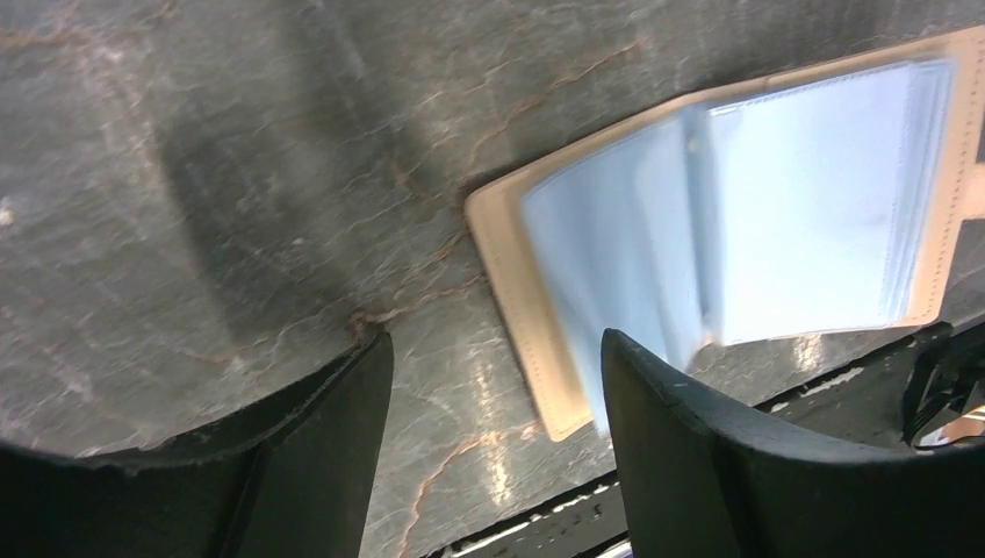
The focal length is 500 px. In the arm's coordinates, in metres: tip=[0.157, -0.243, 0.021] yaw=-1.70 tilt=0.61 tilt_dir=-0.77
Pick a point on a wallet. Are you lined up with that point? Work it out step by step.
Wallet: at (747, 217)
Where the gripper would land if it went straight down: (476, 321)
Error right in the image ≈ 0.095 m
Error up in the image ≈ 0.028 m
Image right, in the arm's axes = (cos(yaw), sin(yaw)) = (cos(-1.70), sin(-1.70)) = (-0.129, -0.992)
Image up, in the arm's axes = (-sin(yaw), cos(yaw)) = (0.992, -0.129)
Move = error right × image right + error up × image up = 0.095 × (-0.129, -0.992) + 0.028 × (0.992, -0.129) = (0.016, -0.098) m
Target = tip + move = (0.157, -0.243) + (0.016, -0.098) = (0.173, -0.341) m
Distance to move = √(0.016² + (-0.098)²) = 0.099 m
Lined up (within 0.02 m)? 0.099 ≥ 0.02, so no
